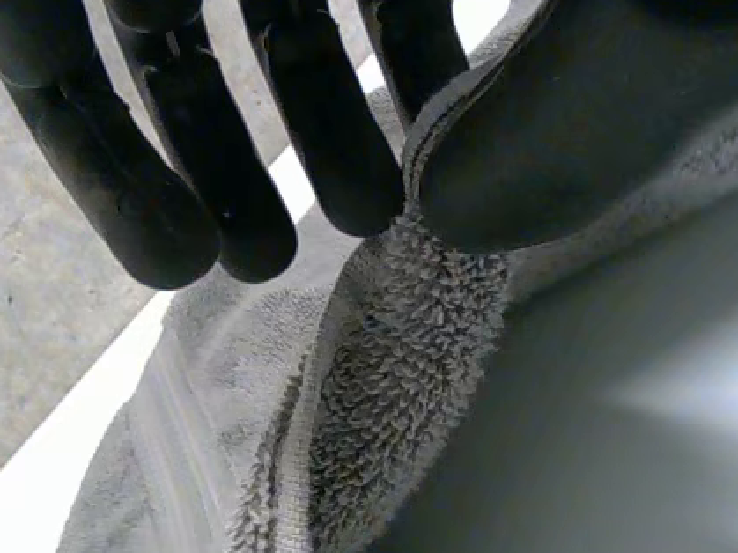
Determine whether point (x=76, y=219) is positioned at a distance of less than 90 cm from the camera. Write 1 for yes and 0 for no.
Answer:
1
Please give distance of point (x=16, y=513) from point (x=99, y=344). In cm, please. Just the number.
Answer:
18
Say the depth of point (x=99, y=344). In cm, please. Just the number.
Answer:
68
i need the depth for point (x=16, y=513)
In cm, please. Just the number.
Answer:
55
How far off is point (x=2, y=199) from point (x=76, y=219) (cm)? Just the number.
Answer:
7
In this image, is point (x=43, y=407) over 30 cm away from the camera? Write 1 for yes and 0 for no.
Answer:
1
